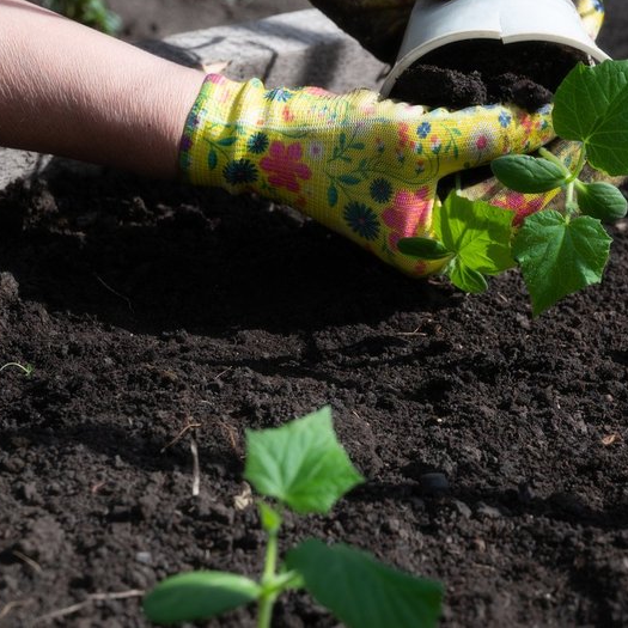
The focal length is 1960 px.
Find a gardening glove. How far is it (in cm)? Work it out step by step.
Location: (347, 154)
Edges: (181, 142), (552, 136)
Span in pixels = sqrt((552 - 181)^2 + (142 - 136)^2) = 371 px
Actual span: about 18.9 cm
Depth = focal length * actual span / span in pixels = 1960 * 18.9 / 371 = 99.8 cm
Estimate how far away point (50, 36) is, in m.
0.988
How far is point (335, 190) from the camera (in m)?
1.001
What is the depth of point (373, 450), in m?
0.903
